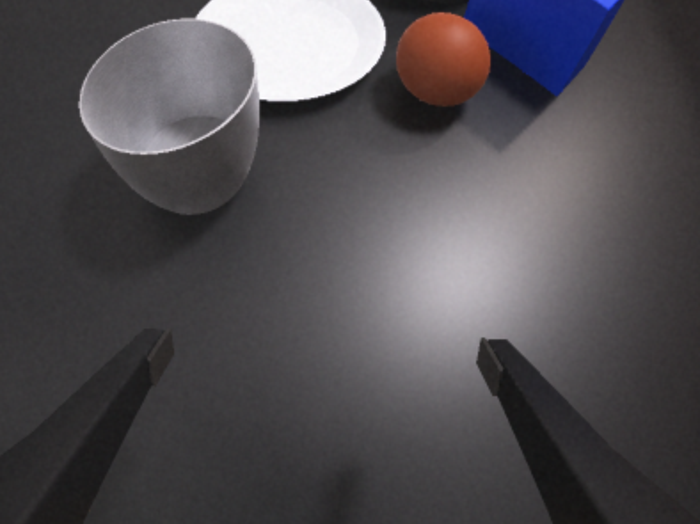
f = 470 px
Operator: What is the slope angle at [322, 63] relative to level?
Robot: 0 deg.
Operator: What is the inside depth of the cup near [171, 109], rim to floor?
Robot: 6.6 cm.
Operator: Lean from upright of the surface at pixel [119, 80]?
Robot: 3 deg.
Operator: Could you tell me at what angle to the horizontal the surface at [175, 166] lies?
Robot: 89 deg.
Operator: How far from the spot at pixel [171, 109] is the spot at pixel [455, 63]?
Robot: 16.0 cm.
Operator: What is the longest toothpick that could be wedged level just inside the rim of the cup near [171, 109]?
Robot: 7.9 cm.
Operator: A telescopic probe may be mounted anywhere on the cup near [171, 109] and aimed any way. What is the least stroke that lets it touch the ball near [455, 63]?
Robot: 8.8 cm.
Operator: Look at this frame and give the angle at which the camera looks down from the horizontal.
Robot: 68 deg.
